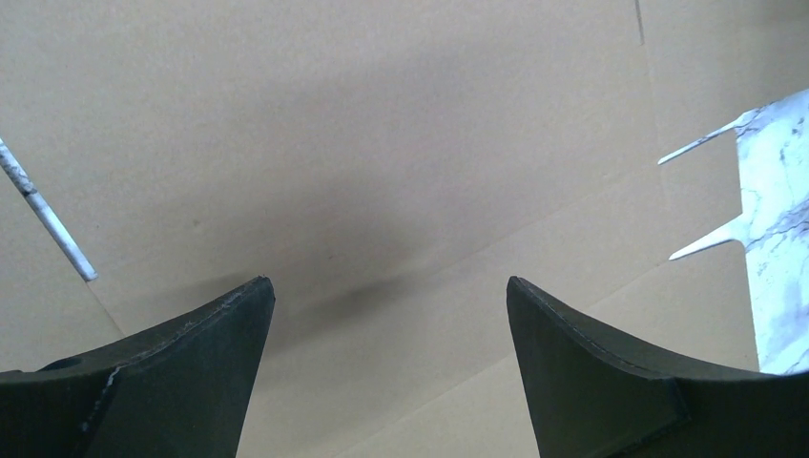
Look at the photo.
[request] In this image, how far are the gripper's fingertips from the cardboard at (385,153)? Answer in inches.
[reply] 2.2 inches.
